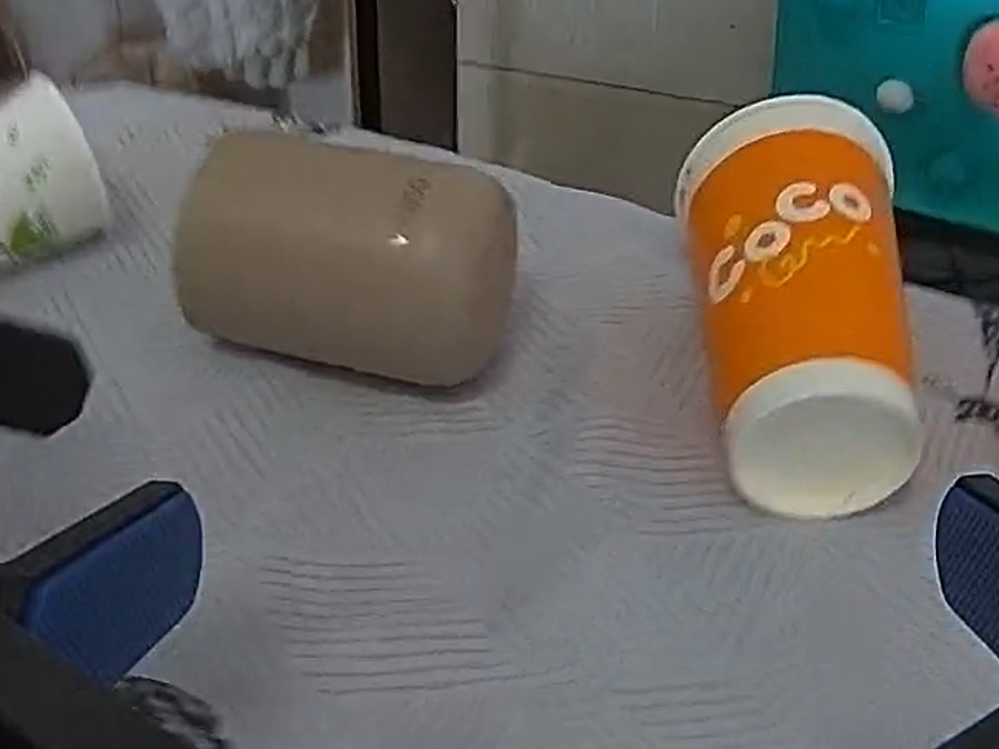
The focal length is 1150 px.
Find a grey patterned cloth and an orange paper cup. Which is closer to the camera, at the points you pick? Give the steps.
Grey patterned cloth: at (513, 592), depth ≈ 30.9 cm
Orange paper cup: at (785, 196), depth ≈ 37.0 cm
Compare the depths: 30.9 < 37.0
Closer: grey patterned cloth
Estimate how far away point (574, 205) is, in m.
0.496
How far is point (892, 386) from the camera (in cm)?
31.6
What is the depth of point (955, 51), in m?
0.733
